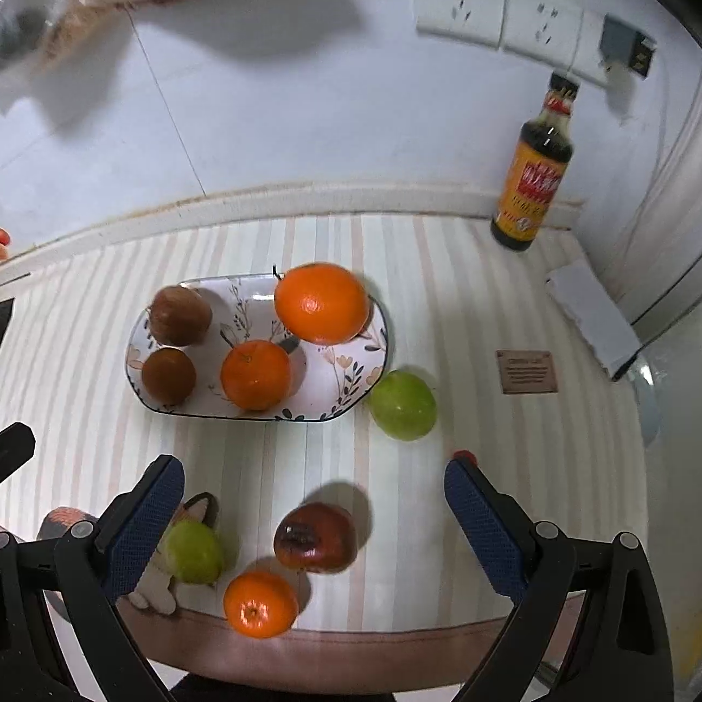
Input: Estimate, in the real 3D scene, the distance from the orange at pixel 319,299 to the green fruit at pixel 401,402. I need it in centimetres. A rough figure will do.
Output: Approximately 11 cm
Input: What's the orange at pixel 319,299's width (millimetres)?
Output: Approximately 84 mm
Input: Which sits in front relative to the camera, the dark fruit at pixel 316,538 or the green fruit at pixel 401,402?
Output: The dark fruit
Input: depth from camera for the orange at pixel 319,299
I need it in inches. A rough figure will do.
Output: Approximately 11 in
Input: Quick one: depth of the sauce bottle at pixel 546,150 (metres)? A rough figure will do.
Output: Approximately 0.23 m
